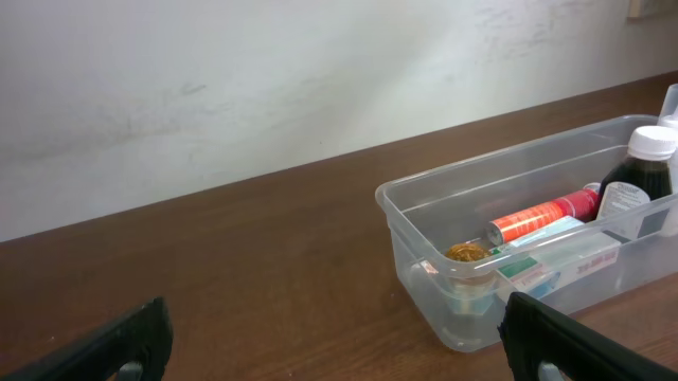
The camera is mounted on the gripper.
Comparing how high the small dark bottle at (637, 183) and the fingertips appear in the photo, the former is higher.
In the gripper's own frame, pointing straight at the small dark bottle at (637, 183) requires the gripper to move down.
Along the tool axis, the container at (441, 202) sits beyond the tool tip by 24.3 cm.
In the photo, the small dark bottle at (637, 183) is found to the right of the gripper.
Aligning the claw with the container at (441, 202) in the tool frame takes 10.5 cm right and 9.4 cm down.
